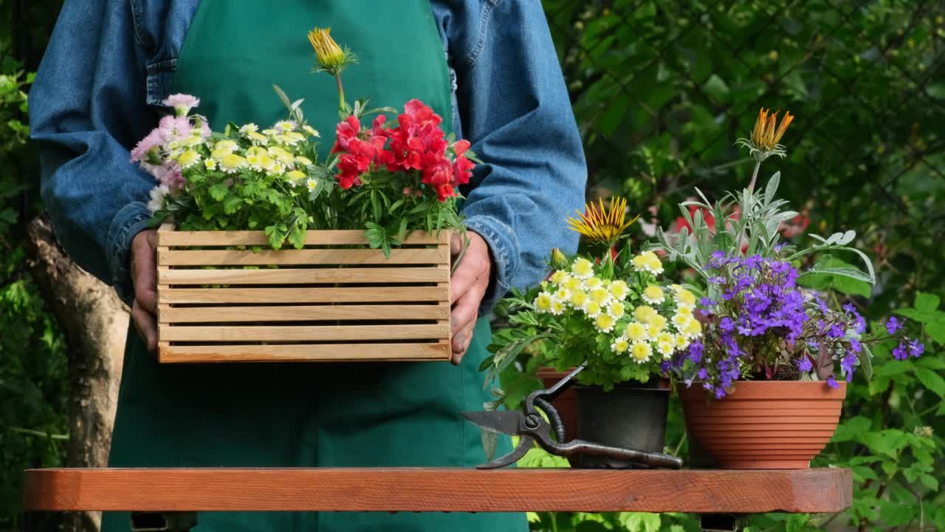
Less than 1 metre from the camera: is that where the wooden crate is?
No.
Find the distance between the wooden plank tabletop and the camera. I need it in metres.
1.75
What distance is the black plastic flower pot at (623, 420) from the camera at (metres)?
1.83
Measure the black plastic flower pot at (623, 420) to the terracotta flower pot at (763, 423), straight line. I need it in metres.
0.14
Find the distance between the terracotta flower pot at (763, 423) and the camera. I need it in metres.
1.83
What is the direct line distance between the wooden plank tabletop at (438, 490) and the pruning shears at (543, 430) (metres)?
0.15
